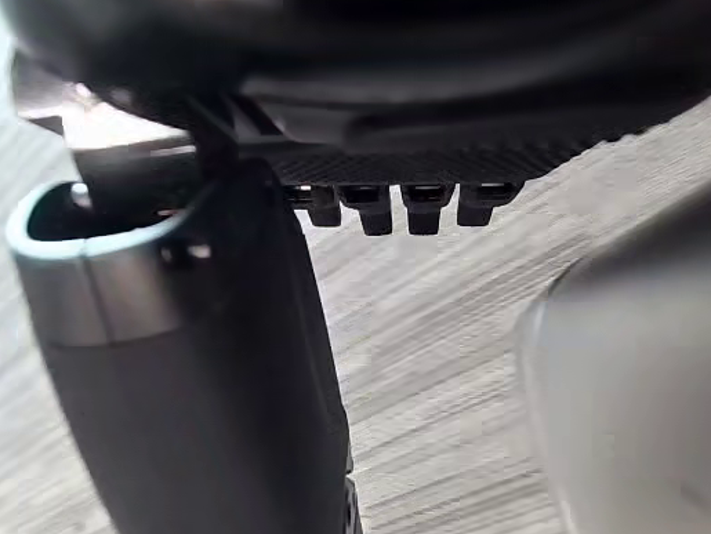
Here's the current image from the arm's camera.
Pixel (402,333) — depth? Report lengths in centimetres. about 69 cm
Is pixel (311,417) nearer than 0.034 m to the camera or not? no
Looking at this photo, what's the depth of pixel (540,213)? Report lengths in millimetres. about 615 mm
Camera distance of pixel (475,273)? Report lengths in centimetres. about 65 cm
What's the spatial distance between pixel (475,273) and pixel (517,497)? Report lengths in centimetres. about 33 cm
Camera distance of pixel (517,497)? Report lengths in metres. about 0.57 m
